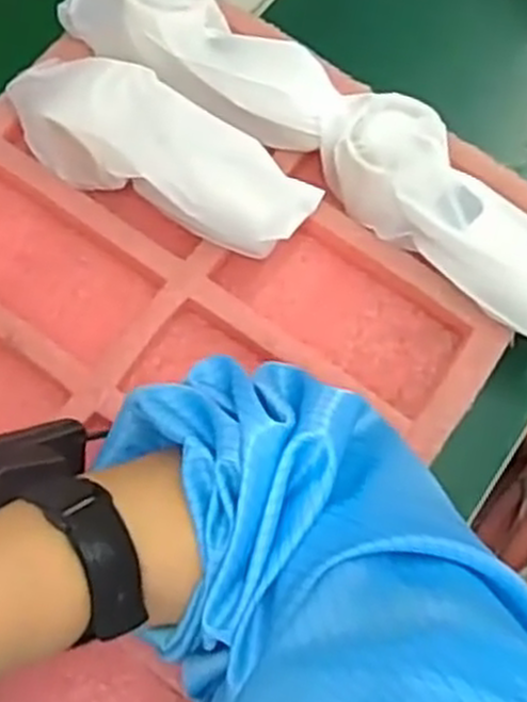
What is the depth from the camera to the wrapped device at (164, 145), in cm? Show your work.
Opposite edges: (13, 79), (301, 222)
Actual size parallel to the image plane ~ 18.7 cm
Size in the image = sqrt((301 - 13)**2 + (222 - 79)**2) = 322 px
Focal length ~ 850 px
Distance = focal length * actual size / size in the image = 850 * 18.7 / 322 = 49.4 cm
